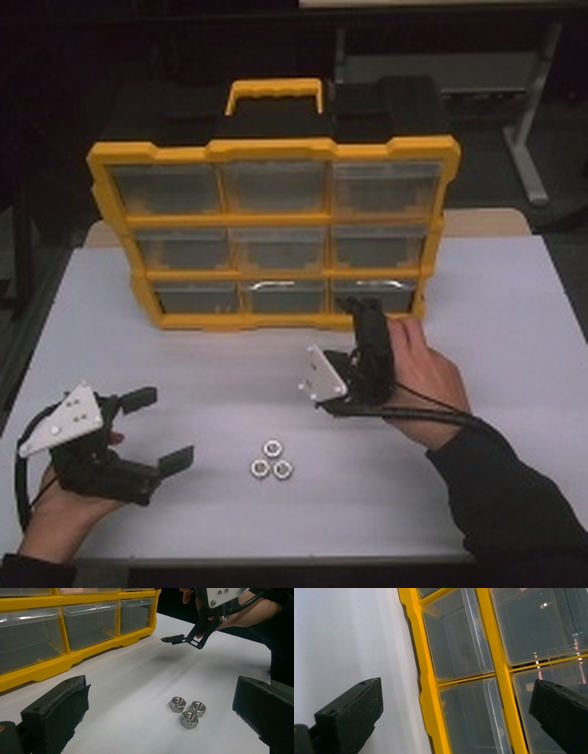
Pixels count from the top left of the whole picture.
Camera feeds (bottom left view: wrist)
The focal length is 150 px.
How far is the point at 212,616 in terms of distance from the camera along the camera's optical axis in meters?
0.220

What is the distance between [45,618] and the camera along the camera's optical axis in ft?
0.675

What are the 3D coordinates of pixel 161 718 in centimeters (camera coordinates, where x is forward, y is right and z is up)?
(21.2, 2.0, -6.7)

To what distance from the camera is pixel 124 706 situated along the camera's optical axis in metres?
0.221

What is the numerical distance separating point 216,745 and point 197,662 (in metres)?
0.203

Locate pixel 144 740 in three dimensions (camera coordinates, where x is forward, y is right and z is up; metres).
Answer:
(0.182, -0.004, -0.084)

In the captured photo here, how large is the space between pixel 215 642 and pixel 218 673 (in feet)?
0.572

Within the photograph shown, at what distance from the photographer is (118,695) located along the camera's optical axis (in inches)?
9.29

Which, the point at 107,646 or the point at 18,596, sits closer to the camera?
the point at 18,596

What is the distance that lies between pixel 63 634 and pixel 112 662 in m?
0.101

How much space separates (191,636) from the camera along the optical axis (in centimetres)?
25.1

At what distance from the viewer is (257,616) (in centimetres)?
25.8

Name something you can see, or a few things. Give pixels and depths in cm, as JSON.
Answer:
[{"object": "nuts", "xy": [189, 723], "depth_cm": 19.5}]

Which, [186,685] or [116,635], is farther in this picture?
[116,635]

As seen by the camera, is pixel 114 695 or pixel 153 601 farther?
pixel 153 601

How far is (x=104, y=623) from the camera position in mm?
307

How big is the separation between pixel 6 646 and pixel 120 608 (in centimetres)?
20.2

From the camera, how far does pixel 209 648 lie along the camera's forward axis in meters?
0.426
